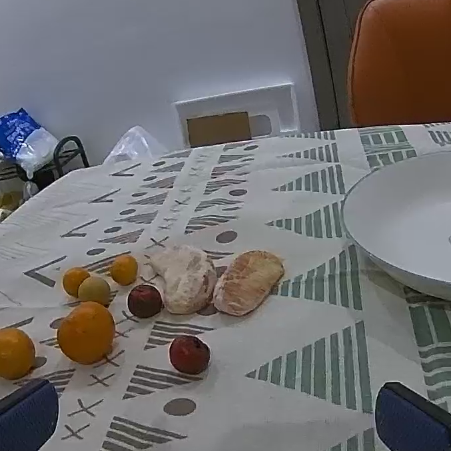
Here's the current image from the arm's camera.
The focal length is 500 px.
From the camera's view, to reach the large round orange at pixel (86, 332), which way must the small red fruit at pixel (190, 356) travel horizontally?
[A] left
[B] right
[A] left
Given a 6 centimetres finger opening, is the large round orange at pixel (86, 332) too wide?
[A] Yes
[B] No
[B] No
